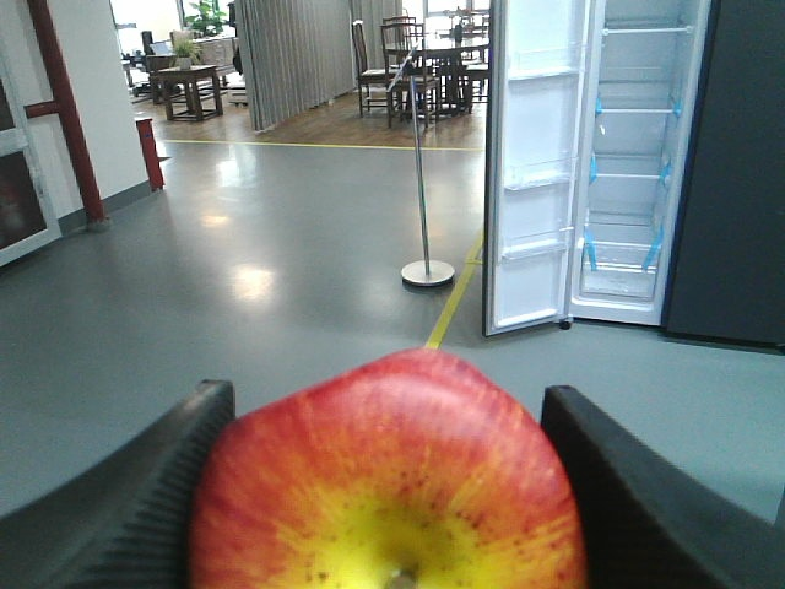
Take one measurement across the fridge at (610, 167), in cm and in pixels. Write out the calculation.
True span ~ 73.7 cm
Edges: (487, 162), (683, 171)
Span in the image = sqrt((683 - 487)**2 + (171 - 162)**2) = 196 px
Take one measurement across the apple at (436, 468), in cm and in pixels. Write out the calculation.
True span ~ 5.6 cm
Edges: (205, 468), (562, 468)
Span in the image = 562 - 205 = 357 px
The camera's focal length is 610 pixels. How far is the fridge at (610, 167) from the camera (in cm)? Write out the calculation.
Distance from the camera = focal length * true span / span in the image = 610 * 73.7 / 196 = 229.4 cm
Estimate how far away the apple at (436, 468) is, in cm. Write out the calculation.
Distance from the camera = focal length * true span / span in the image = 610 * 5.6 / 357 = 9.6 cm
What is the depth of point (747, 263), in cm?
218.5
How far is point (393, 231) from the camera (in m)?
3.687
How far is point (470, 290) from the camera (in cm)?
289.2
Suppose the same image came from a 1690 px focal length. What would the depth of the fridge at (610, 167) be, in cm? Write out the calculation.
Distance from the camera = focal length * true span / span in the image = 1690 * 73.7 / 196 = 635.5 cm
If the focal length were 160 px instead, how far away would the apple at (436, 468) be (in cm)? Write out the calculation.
Distance from the camera = focal length * true span / span in the image = 160 * 5.6 / 357 = 2.5 cm
